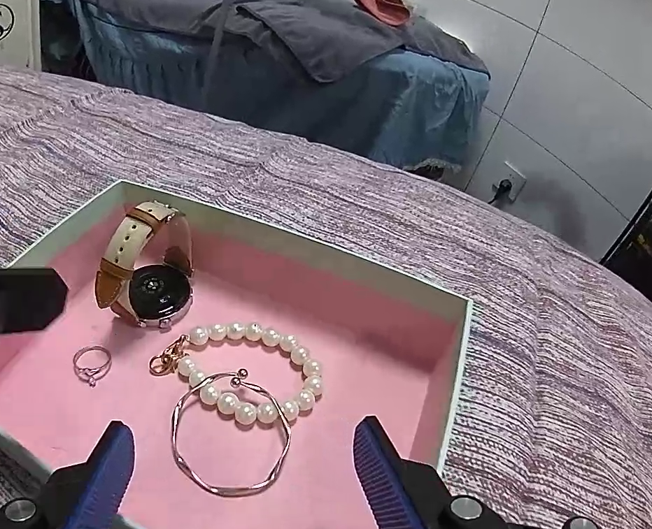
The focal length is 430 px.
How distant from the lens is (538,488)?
173mm

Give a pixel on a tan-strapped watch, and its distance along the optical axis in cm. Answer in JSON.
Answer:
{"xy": [152, 277], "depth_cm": 22.1}

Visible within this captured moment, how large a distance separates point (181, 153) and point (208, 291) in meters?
0.168

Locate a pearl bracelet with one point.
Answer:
(282, 339)

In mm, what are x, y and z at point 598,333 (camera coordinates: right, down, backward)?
(211, 44, -277)

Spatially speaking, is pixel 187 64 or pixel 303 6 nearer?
pixel 303 6

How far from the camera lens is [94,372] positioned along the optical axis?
0.578ft

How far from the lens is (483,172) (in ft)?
4.177

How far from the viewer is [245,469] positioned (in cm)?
16.0

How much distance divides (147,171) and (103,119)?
11.5 cm

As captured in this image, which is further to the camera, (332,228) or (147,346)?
(332,228)

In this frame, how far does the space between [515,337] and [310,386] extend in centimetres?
13.7

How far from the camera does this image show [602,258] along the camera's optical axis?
1.025 meters

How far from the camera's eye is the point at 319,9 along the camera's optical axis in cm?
77.3

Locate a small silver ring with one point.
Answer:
(91, 364)

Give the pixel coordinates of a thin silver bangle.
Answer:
[229, 491]

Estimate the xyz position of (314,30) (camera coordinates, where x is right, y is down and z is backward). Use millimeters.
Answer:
(-3, -434, -714)

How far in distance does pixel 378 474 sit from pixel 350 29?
80.3cm

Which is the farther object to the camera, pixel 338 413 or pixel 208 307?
pixel 208 307

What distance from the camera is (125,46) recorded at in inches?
42.42

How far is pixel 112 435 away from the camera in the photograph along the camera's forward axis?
0.093m
